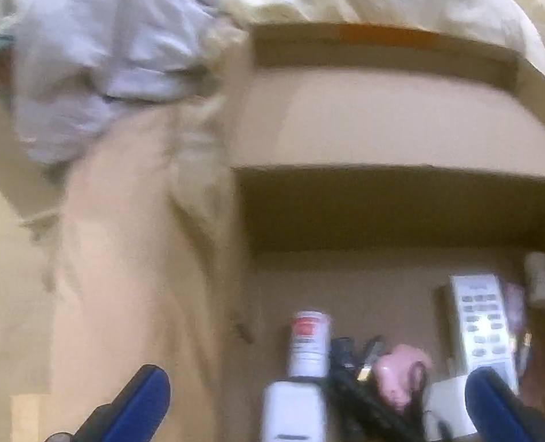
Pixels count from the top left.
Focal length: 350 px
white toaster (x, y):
no white toaster visible
